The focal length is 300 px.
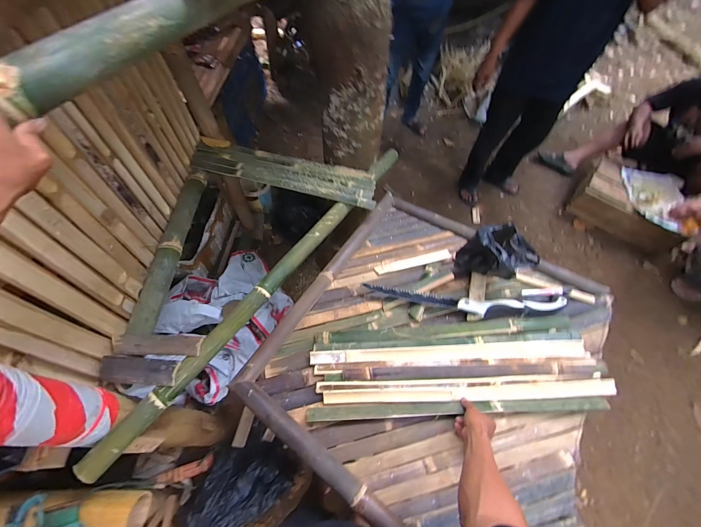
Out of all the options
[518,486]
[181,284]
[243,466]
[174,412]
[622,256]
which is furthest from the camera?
[622,256]

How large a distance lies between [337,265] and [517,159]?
1.57m

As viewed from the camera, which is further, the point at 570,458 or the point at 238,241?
the point at 238,241

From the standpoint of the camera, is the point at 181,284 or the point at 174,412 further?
the point at 181,284

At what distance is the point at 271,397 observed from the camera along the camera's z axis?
30.14 inches

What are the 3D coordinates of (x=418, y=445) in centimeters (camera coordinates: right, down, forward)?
(16.2, 43.2, 71.1)

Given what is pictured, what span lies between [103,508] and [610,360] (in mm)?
1915

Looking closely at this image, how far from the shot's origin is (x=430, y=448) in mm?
705

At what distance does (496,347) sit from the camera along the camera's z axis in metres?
0.82

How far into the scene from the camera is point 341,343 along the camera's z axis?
2.721ft

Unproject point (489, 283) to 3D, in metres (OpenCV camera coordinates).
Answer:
(0.447, 0.063, 0.959)

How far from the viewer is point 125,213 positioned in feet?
2.76

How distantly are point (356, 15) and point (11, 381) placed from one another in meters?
1.02

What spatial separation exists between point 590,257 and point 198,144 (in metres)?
2.07

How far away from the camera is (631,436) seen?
1187 millimetres

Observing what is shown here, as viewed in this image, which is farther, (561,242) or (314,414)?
(561,242)

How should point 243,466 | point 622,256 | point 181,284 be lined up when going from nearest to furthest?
point 243,466, point 181,284, point 622,256

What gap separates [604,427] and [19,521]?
1887 millimetres

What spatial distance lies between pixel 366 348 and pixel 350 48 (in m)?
0.81

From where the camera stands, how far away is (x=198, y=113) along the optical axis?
46.19 inches

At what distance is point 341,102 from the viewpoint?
940mm

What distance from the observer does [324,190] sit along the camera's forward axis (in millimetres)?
1064

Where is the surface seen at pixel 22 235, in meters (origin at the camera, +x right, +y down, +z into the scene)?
(-0.634, -0.053, 0.578)
